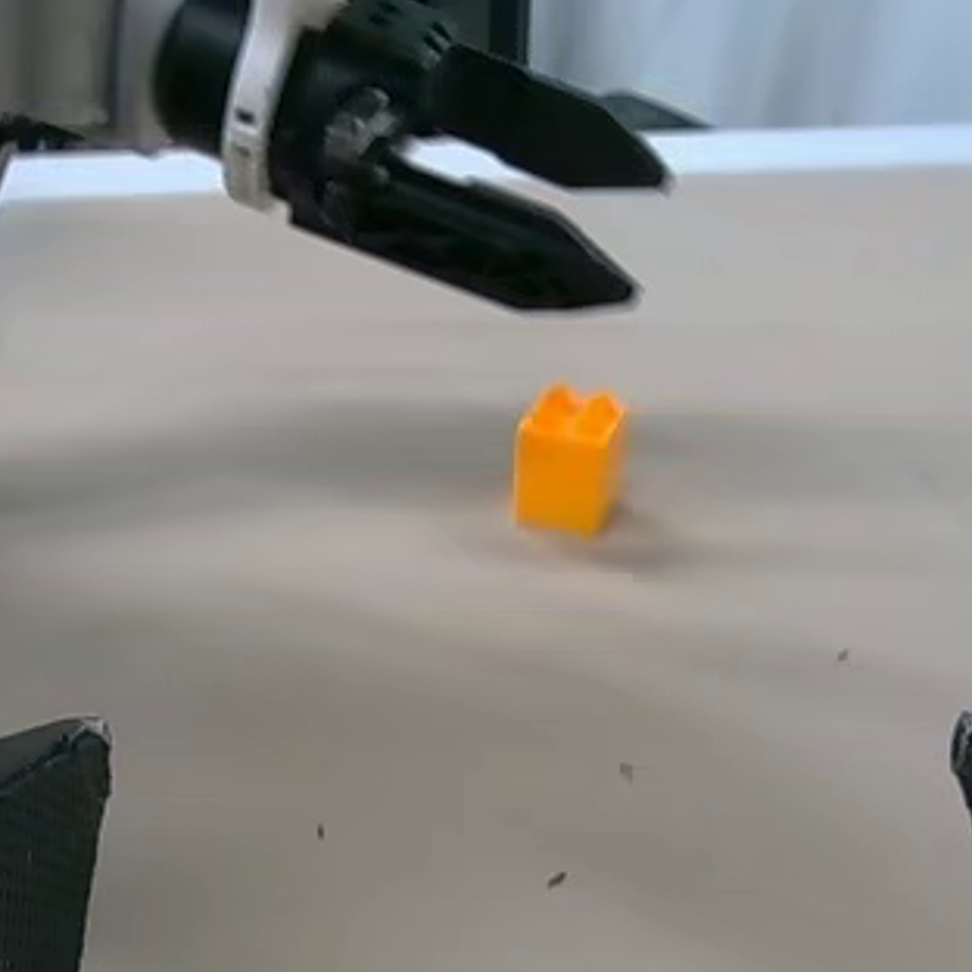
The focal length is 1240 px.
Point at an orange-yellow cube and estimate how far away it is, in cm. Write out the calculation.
Position in the image: (574, 434)
Edges: (558, 531), (578, 392)
Apparent size = sqrt((578 - 558)^2 + (531 - 392)^2) = 140 px
Actual size: about 4.9 cm
Depth = focal length * actual size / apparent size = 1240 * 4.9 / 140 = 43.4 cm
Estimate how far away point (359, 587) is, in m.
0.383
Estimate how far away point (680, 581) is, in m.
0.391
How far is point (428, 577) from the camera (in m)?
0.387
